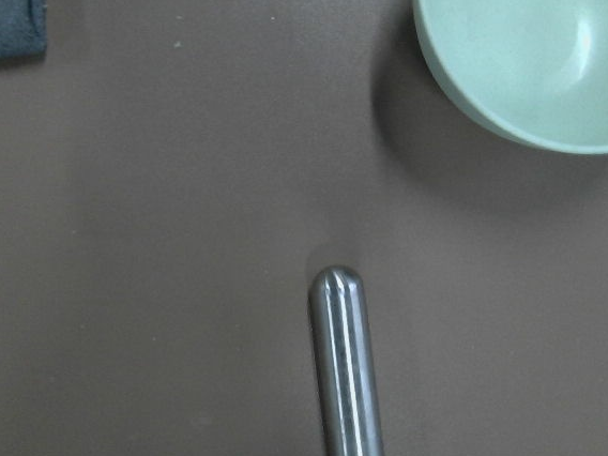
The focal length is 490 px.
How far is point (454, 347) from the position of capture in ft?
0.84

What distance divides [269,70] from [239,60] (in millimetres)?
16

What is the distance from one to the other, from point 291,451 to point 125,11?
23.9 centimetres

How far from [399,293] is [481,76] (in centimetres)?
11.5

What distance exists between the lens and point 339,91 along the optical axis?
252mm

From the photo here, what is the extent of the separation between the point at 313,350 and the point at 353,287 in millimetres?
40

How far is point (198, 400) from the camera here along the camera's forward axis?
25.2 cm

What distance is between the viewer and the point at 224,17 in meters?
0.25

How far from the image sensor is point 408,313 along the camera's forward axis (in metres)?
0.26

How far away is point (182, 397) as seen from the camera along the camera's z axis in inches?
9.90

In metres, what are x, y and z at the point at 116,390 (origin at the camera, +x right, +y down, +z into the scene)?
(-0.095, 0.082, 0.250)

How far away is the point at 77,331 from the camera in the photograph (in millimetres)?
250

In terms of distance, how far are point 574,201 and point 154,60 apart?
22.8 centimetres

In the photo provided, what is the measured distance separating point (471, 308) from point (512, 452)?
0.08 m

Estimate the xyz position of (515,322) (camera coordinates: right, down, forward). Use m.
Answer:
(0.110, 0.049, 0.256)

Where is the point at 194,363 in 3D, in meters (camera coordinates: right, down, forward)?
(-0.056, 0.069, 0.251)

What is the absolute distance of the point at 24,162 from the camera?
24.8 centimetres

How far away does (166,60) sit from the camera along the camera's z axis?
0.25 m
